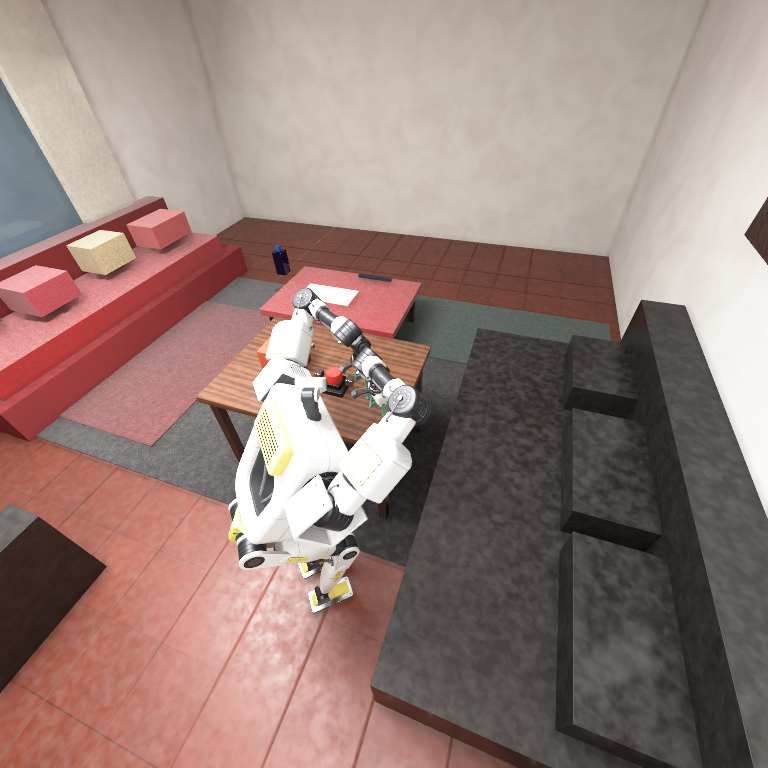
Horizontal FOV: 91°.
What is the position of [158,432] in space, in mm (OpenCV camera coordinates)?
(-1704, 366, 2859)

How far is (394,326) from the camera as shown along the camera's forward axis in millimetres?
3086

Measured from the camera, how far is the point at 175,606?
2017mm

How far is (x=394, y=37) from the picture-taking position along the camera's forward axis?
159.04 inches

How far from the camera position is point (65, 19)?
3.449 metres

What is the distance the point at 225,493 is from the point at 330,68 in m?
4.828

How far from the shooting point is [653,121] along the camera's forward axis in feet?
12.443

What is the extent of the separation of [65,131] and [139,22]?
1.676m

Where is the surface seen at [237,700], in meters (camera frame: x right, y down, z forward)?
(-0.668, 1.443, 1.726)

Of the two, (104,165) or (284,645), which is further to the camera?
(104,165)

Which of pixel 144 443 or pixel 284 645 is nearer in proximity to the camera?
pixel 284 645

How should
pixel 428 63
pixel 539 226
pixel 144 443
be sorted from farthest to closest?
1. pixel 539 226
2. pixel 428 63
3. pixel 144 443

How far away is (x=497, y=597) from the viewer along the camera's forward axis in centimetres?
161.7

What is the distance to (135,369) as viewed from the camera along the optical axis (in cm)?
340.7

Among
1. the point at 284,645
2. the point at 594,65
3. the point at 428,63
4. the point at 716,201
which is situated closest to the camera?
the point at 284,645

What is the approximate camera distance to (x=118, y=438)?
9.344ft

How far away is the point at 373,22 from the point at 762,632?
5554mm

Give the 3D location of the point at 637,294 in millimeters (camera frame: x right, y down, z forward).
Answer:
(2248, -794, 3356)

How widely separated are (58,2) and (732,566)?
6097mm

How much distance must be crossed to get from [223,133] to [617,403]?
605.8 centimetres

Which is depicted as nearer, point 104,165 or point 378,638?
point 378,638

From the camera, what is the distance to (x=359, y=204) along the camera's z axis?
17.669 ft

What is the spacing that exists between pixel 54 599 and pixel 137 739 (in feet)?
2.641
